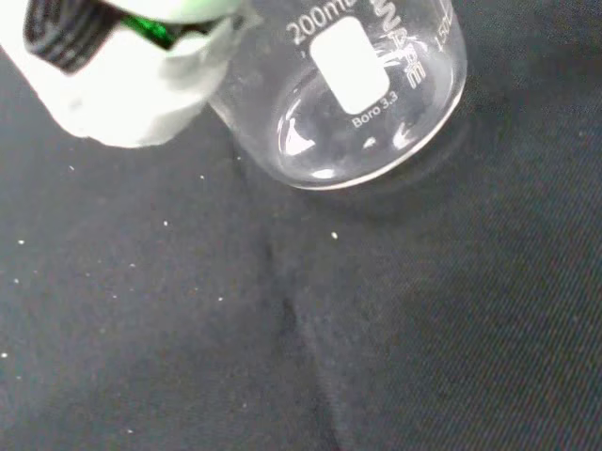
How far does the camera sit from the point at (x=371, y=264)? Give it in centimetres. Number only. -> 14.0
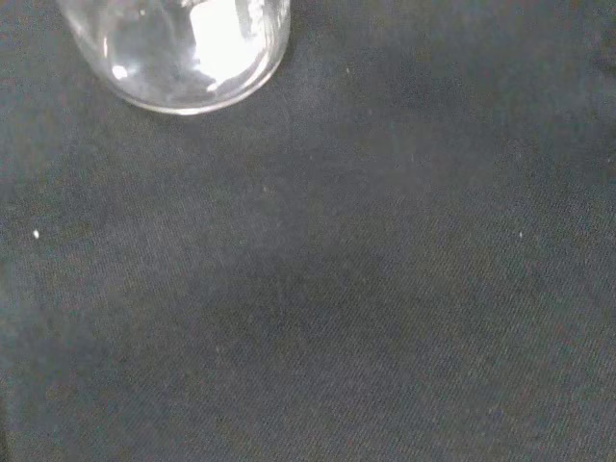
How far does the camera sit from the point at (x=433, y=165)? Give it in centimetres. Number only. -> 17.1
